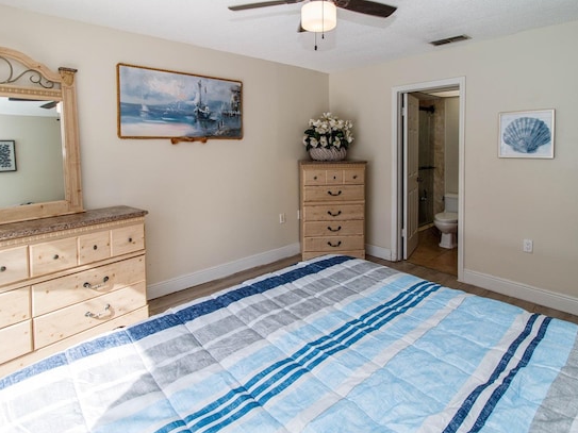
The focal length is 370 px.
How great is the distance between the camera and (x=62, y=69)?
108 inches

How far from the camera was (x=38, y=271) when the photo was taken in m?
2.31

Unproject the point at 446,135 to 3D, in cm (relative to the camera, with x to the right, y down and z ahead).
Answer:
(267, -137, 630)

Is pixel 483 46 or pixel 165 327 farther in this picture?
pixel 483 46

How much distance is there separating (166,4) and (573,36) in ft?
10.1

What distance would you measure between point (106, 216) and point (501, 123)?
11.1ft

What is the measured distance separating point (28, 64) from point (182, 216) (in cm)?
164

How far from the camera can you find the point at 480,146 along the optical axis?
3553 millimetres

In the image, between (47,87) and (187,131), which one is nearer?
(47,87)

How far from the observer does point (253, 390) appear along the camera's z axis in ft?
3.87

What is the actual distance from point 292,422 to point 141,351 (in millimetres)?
655

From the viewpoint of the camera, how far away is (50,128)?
271 centimetres

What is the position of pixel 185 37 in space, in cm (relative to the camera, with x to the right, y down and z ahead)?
(-90, -156, 330)

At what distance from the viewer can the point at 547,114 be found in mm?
3077

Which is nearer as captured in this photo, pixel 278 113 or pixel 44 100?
pixel 44 100

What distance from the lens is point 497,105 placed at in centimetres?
339

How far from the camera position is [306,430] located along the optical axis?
1.01 meters

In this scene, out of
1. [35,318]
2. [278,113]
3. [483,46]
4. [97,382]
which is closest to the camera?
[97,382]

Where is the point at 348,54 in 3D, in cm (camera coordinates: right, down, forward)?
(62, -168, 390)

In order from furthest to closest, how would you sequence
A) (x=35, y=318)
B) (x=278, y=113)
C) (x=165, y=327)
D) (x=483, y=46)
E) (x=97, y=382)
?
(x=278, y=113) > (x=483, y=46) > (x=35, y=318) > (x=165, y=327) > (x=97, y=382)

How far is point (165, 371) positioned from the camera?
1.28 m

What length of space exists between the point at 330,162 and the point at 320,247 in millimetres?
985

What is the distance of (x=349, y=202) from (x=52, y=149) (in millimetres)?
2864
